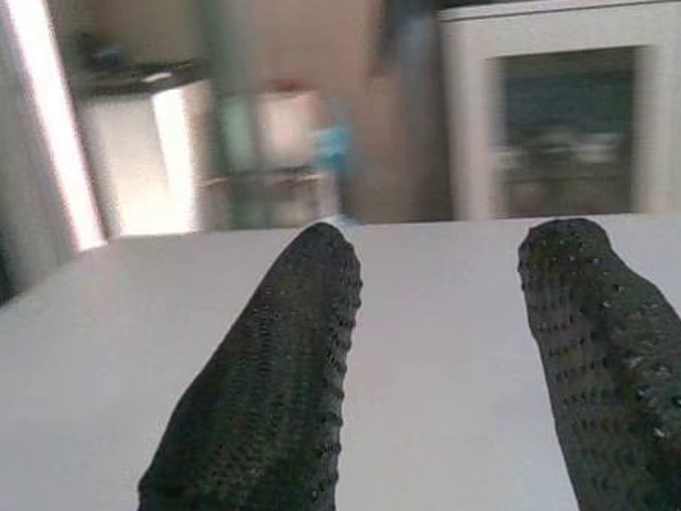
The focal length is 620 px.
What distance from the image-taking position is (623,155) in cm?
92.2

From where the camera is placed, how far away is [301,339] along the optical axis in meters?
0.07

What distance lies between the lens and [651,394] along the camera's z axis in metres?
0.06

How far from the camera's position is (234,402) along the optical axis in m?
0.06

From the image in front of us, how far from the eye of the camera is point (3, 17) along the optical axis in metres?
1.22

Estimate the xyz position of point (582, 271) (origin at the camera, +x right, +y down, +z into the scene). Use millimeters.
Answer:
(31, 2, 76)

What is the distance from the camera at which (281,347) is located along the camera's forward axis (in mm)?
69

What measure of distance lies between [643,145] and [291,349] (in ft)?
3.17

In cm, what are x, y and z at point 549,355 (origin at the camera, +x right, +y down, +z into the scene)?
(3.1, 1.5, 9.0)

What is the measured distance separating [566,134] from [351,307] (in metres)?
0.92

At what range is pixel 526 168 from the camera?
37.87 inches

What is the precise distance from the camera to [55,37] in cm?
124.9

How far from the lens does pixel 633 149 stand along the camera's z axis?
2.984 feet

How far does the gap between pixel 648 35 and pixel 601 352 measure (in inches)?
36.29

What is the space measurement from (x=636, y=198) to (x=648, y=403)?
983 mm

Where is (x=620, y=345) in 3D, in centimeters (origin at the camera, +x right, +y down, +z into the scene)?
(3.0, 1.0, 6.5)
